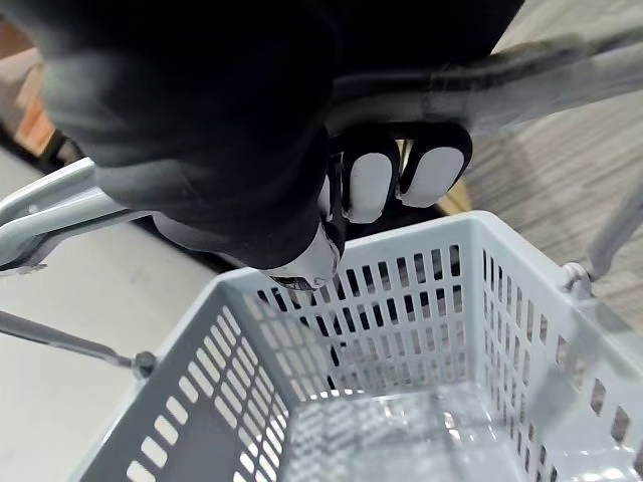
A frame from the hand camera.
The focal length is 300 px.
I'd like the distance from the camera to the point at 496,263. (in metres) About 0.231 m
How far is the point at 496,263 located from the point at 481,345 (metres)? About 0.107 m
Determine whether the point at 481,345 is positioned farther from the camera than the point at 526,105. Yes
